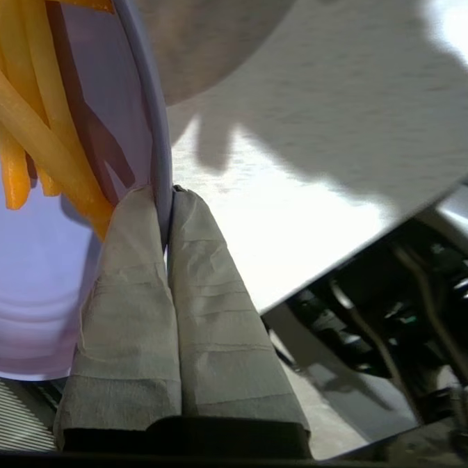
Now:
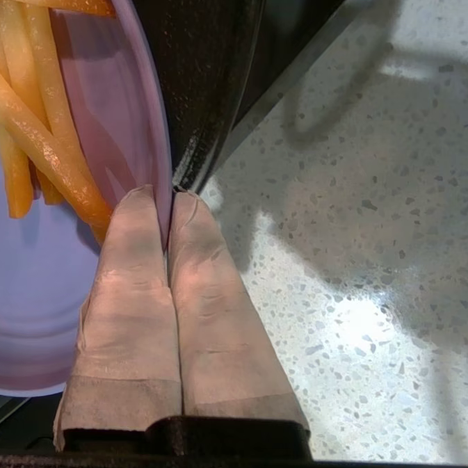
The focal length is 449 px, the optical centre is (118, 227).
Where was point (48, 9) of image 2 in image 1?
moved
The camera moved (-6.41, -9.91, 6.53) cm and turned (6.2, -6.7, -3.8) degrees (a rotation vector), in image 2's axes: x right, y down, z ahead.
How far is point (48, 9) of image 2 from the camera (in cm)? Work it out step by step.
Same point in image 1: it moved, so can't triangulate
Estimated depth ~ 13.6 cm
